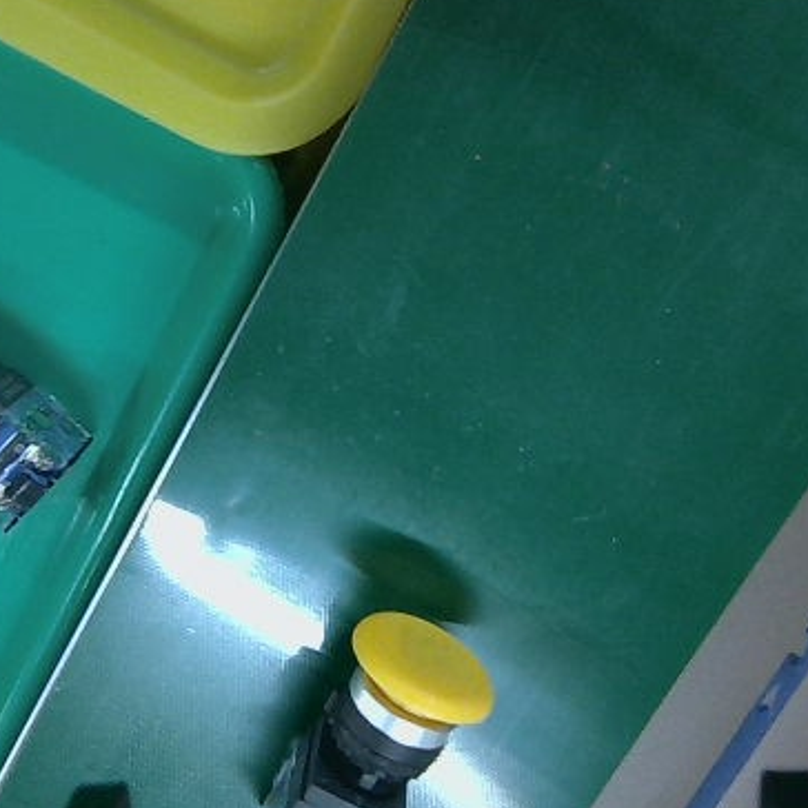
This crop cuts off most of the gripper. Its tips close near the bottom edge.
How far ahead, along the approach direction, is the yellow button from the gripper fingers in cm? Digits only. 9.4
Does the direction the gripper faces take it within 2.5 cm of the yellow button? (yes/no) yes
